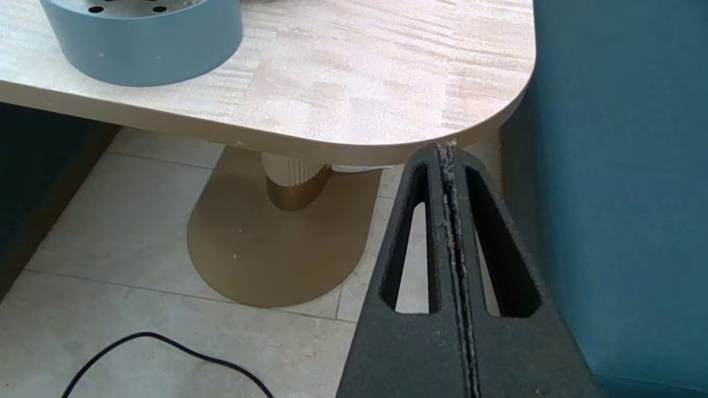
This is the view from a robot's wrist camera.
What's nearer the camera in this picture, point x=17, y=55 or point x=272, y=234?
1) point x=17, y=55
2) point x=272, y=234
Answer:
1
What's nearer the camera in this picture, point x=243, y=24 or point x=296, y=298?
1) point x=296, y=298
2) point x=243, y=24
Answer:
2
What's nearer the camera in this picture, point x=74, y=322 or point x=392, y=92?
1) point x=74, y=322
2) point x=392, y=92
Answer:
2
